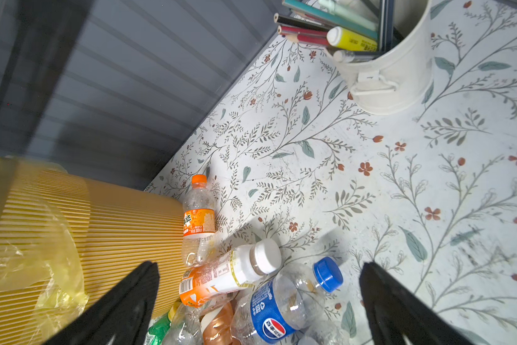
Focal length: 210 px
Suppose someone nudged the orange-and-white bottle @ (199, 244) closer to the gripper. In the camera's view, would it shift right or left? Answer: right
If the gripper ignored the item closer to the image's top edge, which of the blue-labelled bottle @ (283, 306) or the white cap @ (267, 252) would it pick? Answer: the blue-labelled bottle
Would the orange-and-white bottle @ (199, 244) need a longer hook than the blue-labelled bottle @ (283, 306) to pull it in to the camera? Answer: yes
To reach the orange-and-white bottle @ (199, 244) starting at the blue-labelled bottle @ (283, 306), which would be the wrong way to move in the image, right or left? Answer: right
